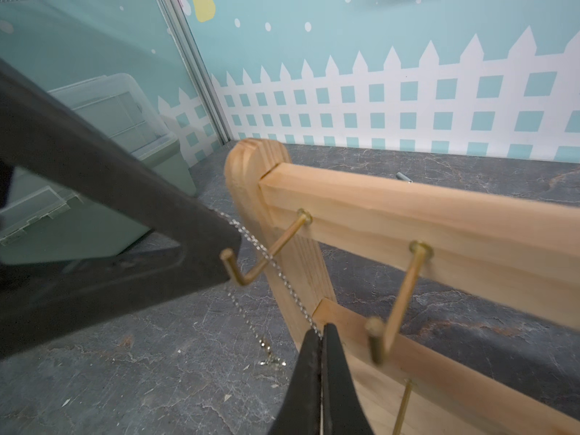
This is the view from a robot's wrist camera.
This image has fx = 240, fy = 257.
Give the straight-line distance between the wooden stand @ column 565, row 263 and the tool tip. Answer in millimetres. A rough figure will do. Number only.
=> 79
